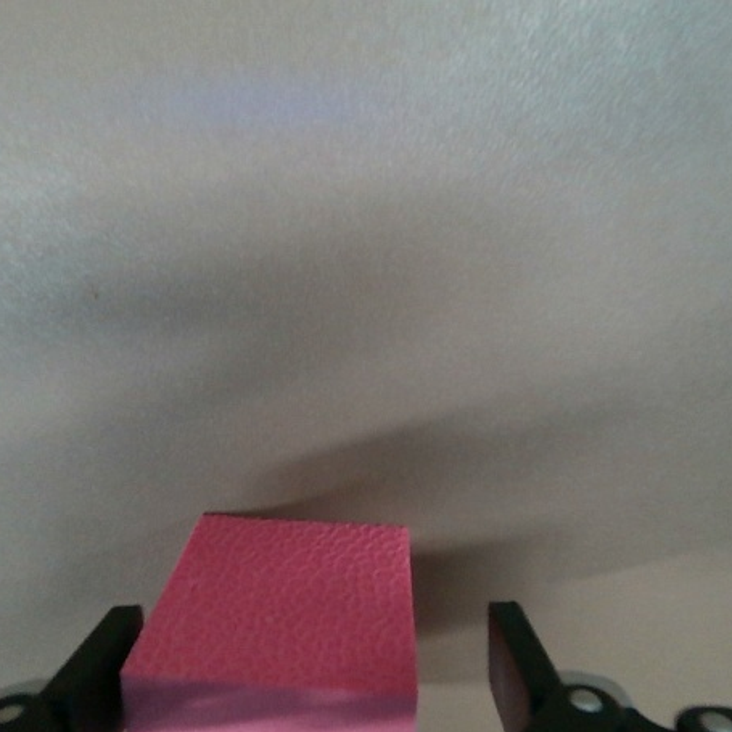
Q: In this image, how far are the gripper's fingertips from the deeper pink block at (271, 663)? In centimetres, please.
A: ~3.8 cm
